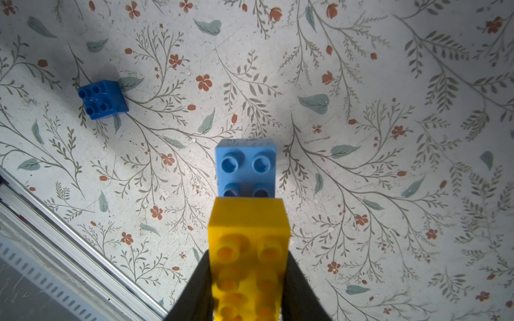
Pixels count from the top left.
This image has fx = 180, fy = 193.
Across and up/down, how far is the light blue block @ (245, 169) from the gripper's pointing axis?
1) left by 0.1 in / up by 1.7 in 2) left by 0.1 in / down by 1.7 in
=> 1
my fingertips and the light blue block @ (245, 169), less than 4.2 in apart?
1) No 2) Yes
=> 2
